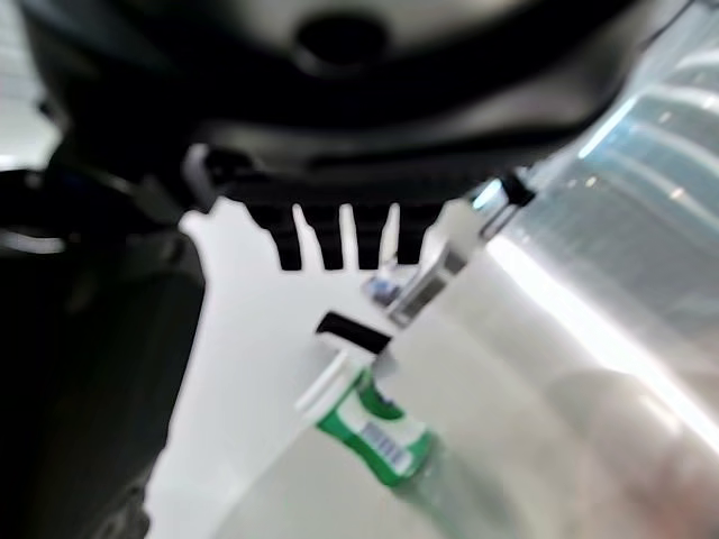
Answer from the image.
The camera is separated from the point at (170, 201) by 6.7 centimeters.
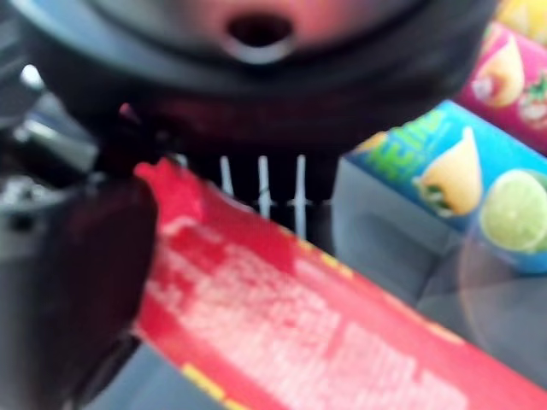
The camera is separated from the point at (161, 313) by 8.2 centimeters.
